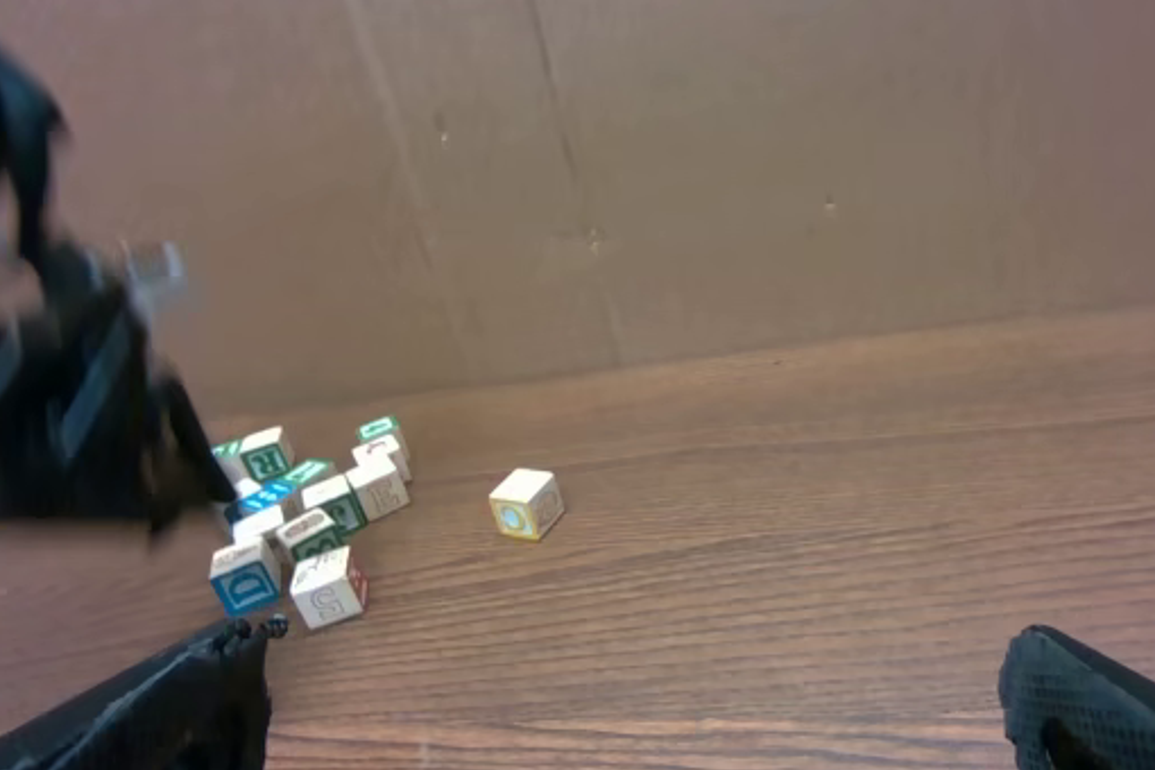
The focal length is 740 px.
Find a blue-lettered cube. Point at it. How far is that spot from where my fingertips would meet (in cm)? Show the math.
Where the fingertips would meet: pixel (651, 661), depth ≈ 9.5 cm
Blue-lettered cube: pixel (243, 562), depth ≈ 43.1 cm
Ahead = object depth − fingertip depth = 43.1 − 9.5 = 33.6 cm
Right of the fingertips ≈ -24.1 cm
Down from the fingertips ≈ 6.6 cm
Total distance = √(ahead² + right² + down²) = √(33.6² + (-24.1)² + 6.6²) = 41.9 cm
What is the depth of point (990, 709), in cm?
27.9
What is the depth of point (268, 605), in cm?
43.8
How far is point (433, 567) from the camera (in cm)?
44.0
